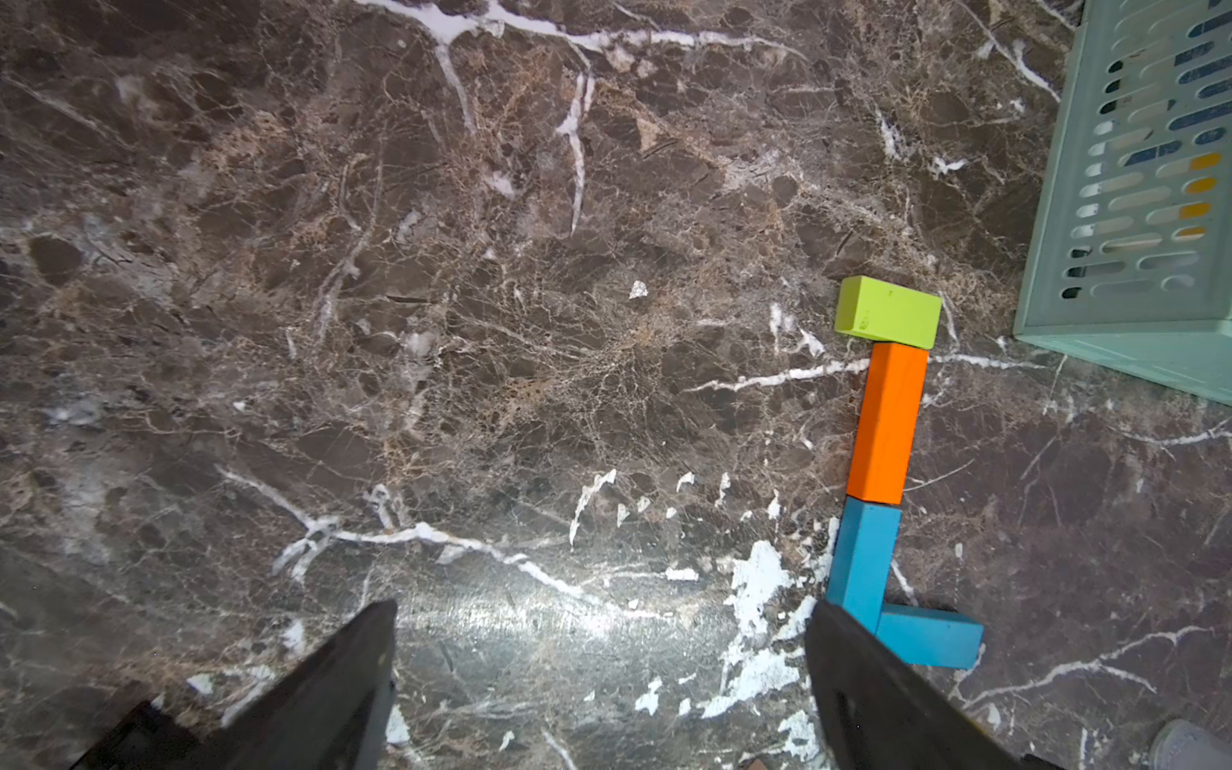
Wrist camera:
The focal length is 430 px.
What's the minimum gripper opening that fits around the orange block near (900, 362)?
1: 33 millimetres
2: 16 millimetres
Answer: 1
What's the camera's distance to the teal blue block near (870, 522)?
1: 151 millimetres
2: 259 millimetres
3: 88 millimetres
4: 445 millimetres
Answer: 2
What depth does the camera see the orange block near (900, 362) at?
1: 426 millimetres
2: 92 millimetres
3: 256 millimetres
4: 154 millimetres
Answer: 3
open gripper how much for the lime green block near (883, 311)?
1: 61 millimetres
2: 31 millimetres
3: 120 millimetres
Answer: 2
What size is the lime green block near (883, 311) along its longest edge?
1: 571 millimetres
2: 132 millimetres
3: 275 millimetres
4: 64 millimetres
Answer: 4
